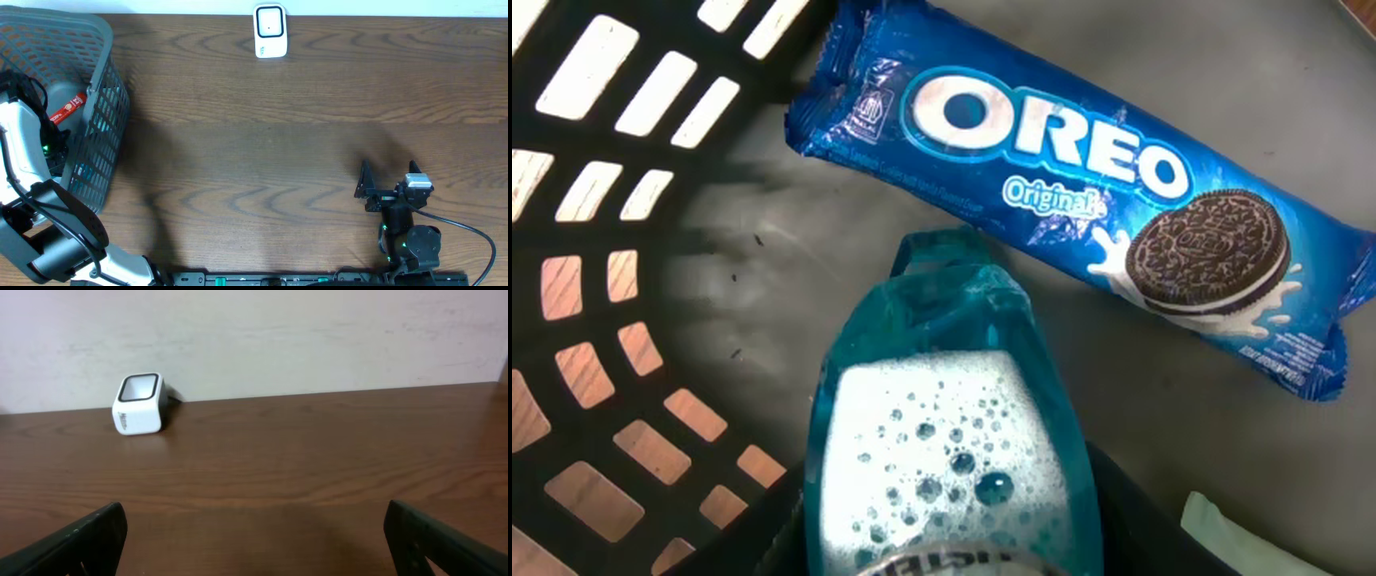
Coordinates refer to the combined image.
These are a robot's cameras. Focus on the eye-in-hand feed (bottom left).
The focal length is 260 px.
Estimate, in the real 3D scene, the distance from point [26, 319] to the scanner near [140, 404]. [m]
0.328 m.

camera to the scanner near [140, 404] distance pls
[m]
0.482 m.

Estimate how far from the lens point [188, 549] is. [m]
0.279 m.

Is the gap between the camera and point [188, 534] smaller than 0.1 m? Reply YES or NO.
NO.

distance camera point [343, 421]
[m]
0.496 m.

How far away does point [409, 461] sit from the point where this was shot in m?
0.380 m.

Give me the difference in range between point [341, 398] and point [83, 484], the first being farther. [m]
0.198 m.

